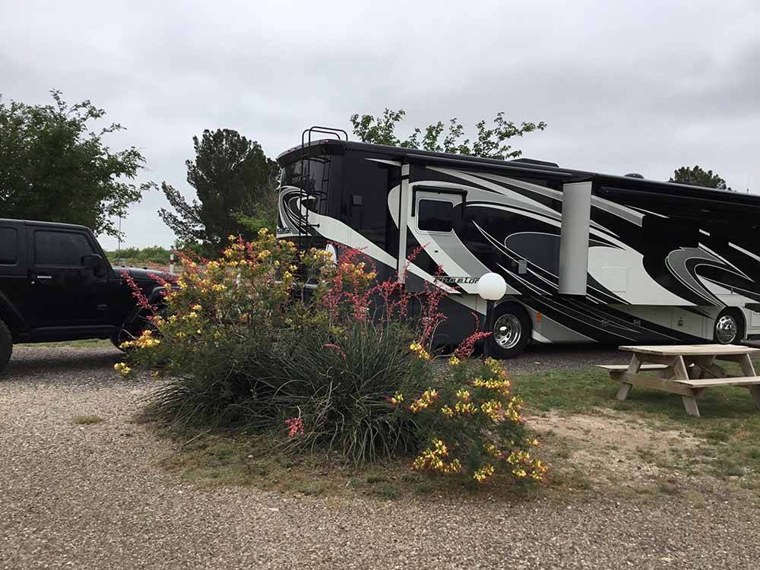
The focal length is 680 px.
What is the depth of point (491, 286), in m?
6.035
